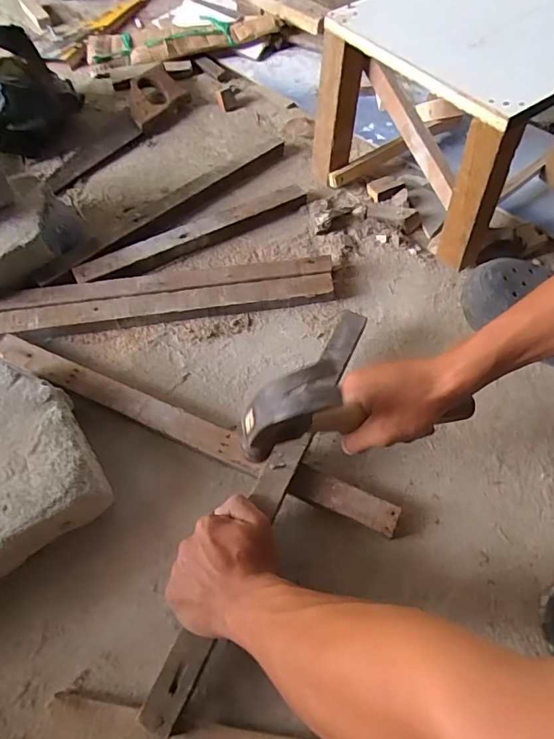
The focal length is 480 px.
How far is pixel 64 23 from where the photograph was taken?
3.271 feet

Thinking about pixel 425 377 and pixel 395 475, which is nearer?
pixel 425 377

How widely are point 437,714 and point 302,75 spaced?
3.208 feet

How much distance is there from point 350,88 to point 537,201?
13.05 inches

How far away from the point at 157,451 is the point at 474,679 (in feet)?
1.404

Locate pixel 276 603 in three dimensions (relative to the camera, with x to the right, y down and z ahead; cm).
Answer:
(0.0, 15.4, 31.2)

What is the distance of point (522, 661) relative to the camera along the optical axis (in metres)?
0.158

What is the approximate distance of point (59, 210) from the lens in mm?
674

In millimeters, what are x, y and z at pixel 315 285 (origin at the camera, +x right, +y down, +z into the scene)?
(51, -108, 614)

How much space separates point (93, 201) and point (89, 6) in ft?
1.912

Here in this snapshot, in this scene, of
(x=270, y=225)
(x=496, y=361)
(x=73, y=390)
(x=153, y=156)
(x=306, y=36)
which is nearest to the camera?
(x=496, y=361)

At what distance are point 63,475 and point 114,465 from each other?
79mm

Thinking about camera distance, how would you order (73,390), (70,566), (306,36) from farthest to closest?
(306,36) > (73,390) > (70,566)

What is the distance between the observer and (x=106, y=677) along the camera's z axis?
43.0 centimetres

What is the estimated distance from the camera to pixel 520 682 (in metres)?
0.151

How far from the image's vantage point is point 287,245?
68.0 cm

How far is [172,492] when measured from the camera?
1.674 ft

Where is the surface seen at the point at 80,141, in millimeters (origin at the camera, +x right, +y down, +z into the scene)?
(-307, -358, 787)

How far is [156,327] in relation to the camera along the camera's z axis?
0.616m

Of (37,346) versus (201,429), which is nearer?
(201,429)

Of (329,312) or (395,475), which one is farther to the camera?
(329,312)

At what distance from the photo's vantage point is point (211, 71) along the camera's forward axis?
889mm

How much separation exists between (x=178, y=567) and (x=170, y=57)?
87.8 centimetres
